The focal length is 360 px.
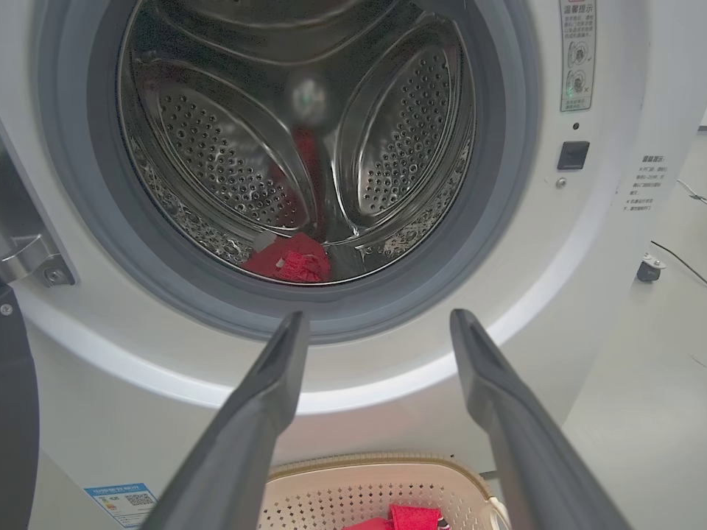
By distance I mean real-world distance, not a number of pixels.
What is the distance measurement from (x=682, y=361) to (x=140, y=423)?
3.300ft

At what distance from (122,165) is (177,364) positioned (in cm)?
15.9

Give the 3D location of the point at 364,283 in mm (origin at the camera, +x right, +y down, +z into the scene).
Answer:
(11, 17, 329)

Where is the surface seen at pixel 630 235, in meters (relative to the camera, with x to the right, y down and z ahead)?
(0.214, -0.023, 0.264)

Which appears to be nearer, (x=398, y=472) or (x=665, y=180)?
(x=665, y=180)

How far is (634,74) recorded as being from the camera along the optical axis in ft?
0.670

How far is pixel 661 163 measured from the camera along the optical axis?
0.767 feet

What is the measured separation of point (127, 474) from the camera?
362 mm

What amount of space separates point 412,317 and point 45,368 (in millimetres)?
294

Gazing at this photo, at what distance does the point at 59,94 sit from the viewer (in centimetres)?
19.7

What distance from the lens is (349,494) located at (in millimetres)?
391

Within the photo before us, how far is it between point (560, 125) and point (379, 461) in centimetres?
35.0

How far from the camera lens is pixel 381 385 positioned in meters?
0.337

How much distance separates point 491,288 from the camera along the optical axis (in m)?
0.296

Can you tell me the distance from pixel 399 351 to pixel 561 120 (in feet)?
0.719

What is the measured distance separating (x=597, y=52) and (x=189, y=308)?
323 millimetres

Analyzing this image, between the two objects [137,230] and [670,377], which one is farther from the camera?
[670,377]

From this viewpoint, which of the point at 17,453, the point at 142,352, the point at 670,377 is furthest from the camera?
the point at 670,377

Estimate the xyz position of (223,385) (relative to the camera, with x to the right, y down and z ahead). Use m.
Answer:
(-0.117, 0.110, 0.328)

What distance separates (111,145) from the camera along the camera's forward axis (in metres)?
0.225

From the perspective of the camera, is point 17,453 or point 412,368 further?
point 412,368

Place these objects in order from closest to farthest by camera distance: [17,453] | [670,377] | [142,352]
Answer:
1. [17,453]
2. [142,352]
3. [670,377]

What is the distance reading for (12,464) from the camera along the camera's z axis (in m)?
0.196
